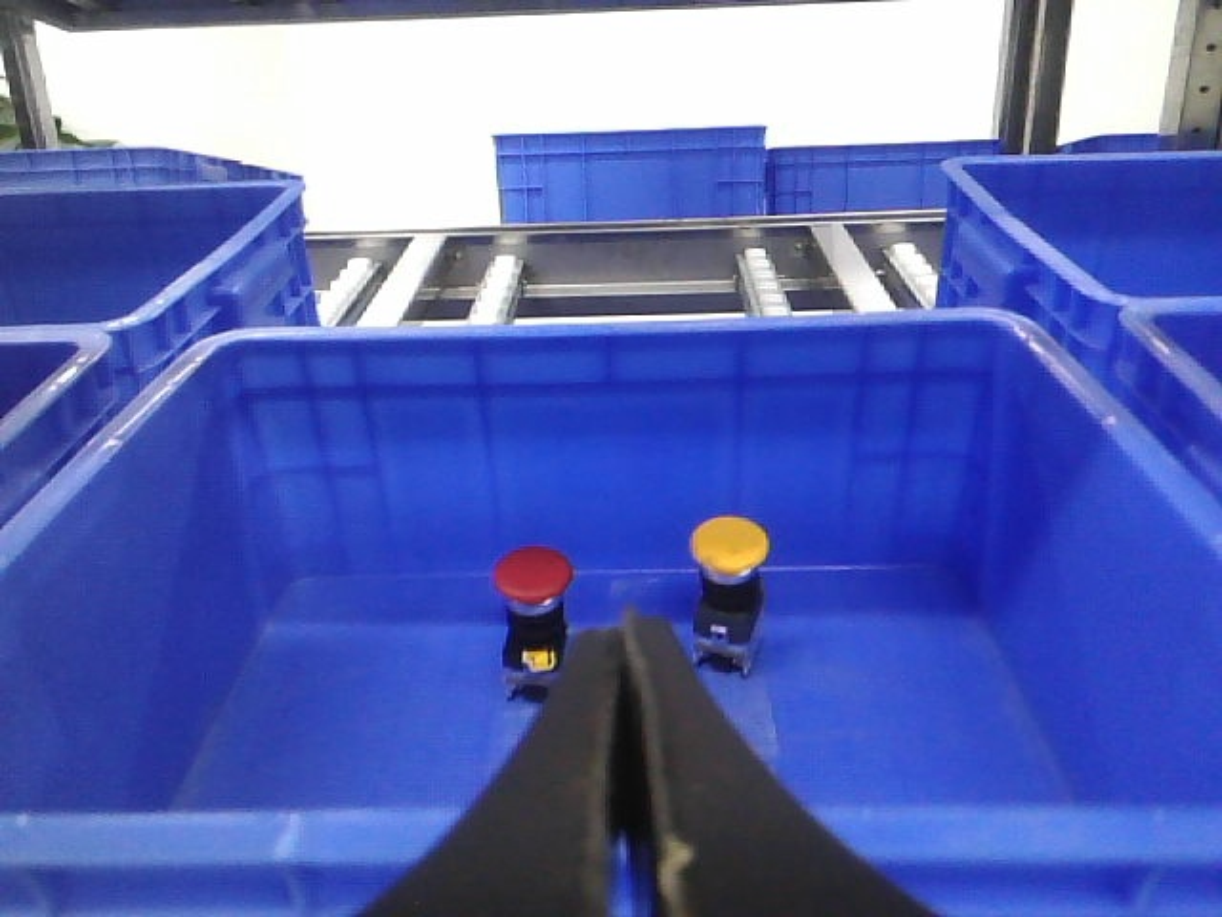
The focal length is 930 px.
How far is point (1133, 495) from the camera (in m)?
0.35
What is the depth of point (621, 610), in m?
0.52
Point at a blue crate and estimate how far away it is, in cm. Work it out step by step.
Location: (625, 172)
Edge pixels: (498, 180), (762, 170)
Size in the image = √((762 − 498)² + (180 − 170)²) = 264 px
Actual size ≈ 39.8 cm
Distance from the camera = focal length × actual size / size in the image = 930 × 39.8 / 264 = 140.2 cm
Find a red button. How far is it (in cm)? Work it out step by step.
Location: (531, 574)
Edge pixels: (493, 575), (571, 575)
Size in the image = 571 − 493 = 78 px
Actual size ≈ 3.7 cm
Distance from the camera = focal length × actual size / size in the image = 930 × 3.7 / 78 = 44.1 cm
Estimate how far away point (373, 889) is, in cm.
22.3
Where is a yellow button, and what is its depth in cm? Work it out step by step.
Location: (728, 543)
Edge pixels: (692, 546), (768, 546)
Size in the image = 768 − 692 = 76 px
Actual size ≈ 3.7 cm
Distance from the camera = focal length × actual size / size in the image = 930 × 3.7 / 76 = 45.3 cm
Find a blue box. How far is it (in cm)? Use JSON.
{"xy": [58, 386], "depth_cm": 44.5}
